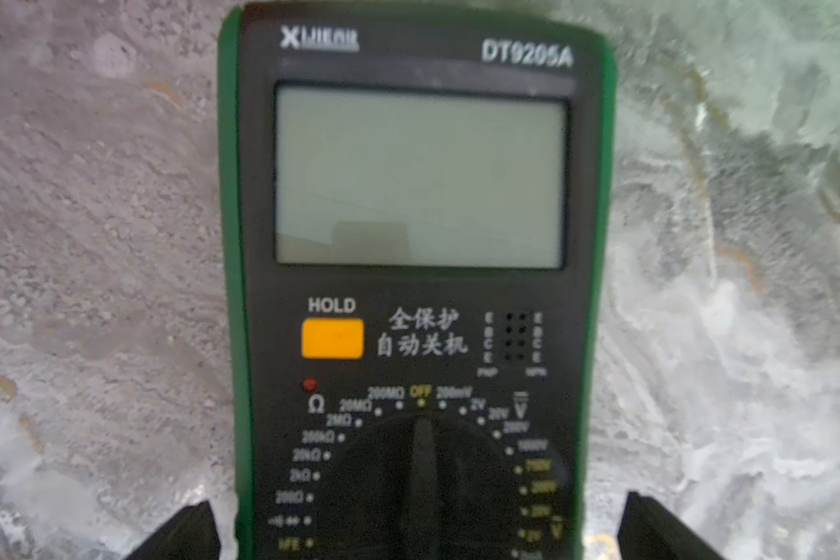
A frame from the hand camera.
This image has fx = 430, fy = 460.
(1) Forward gap along the gripper's axis between gripper tips and the multimeter at (418, 126)?
Solution: 1.2in
(2) How big a vertical shift, in the gripper's frame, aims the gripper at the multimeter at (418, 126)?
Solution: 2.9in up
